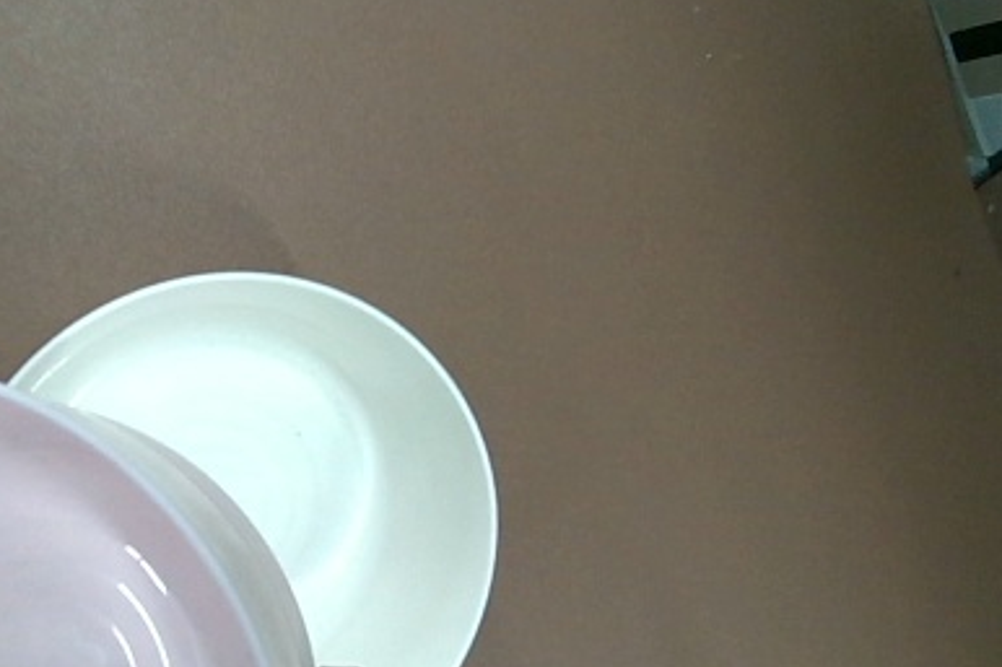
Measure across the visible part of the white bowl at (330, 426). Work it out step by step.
Real span ≈ 10.7 cm
Opposite edges: (145, 288), (475, 634)
Span in the image = √((475 − 145)² + (634 − 288)²) = 478 px
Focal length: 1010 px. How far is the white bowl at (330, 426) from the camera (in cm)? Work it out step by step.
Distance from the camera = focal length × real span / span in the image = 1010 × 10.7 / 478 = 22.6 cm
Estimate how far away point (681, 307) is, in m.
0.302
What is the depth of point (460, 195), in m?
0.276
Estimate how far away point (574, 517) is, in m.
0.296
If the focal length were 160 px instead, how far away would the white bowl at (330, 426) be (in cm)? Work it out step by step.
Distance from the camera = focal length × real span / span in the image = 160 × 10.7 / 478 = 3.6 cm
